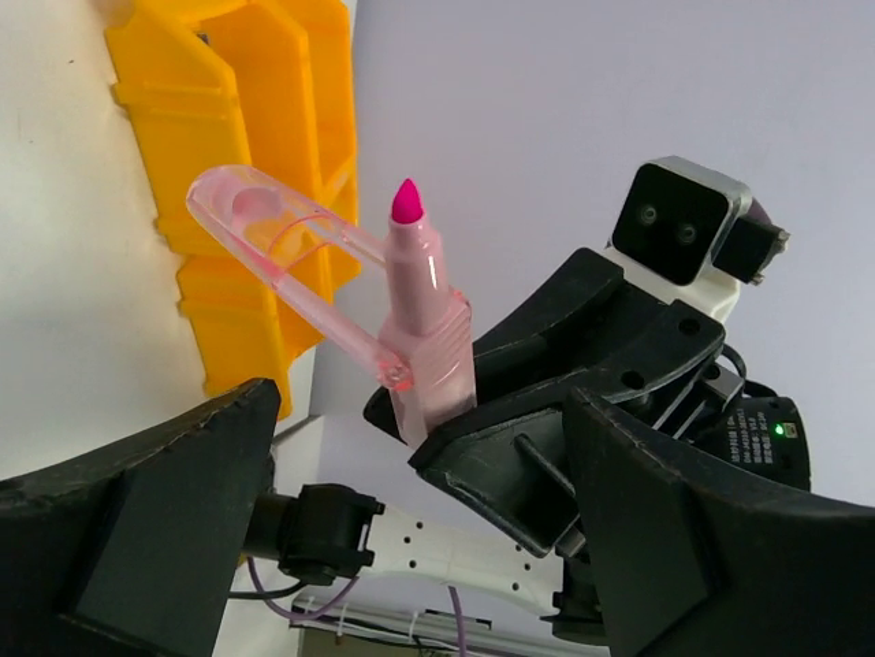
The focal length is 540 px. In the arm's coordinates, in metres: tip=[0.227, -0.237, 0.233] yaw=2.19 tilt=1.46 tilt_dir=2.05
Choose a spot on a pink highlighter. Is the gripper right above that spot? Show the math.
Pink highlighter: at (420, 356)
Going straight down, the gripper lands at: (415, 393)
Error right in the image: about -0.010 m
Error up in the image: about 0.039 m
Image right, in the arm's axes = (cos(yaw), sin(yaw)) = (cos(2.19), sin(2.19)) = (-0.580, 0.814)
Image up, in the arm's axes = (-sin(yaw), cos(yaw)) = (-0.814, -0.580)
Move = error right * image right + error up * image up = -0.010 * (-0.580, 0.814) + 0.039 * (-0.814, -0.580) = (-0.026, -0.031) m
Target = tip + move = (0.227, -0.237) + (-0.026, -0.031) = (0.201, -0.268) m
Distance to move = sqrt((-0.026)^2 + (-0.031)^2) = 0.040 m
Lined up (within 0.02 m)? 0.040 >= 0.02, so no
